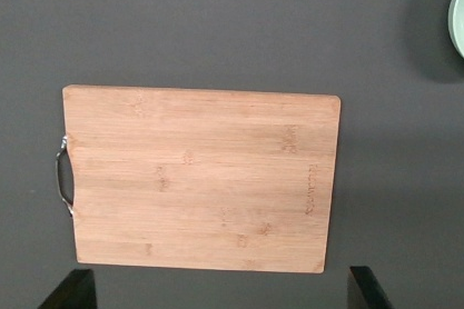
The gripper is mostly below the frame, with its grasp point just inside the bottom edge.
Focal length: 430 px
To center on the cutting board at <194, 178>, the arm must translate left.
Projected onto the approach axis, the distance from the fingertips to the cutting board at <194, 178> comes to 37.3 cm.
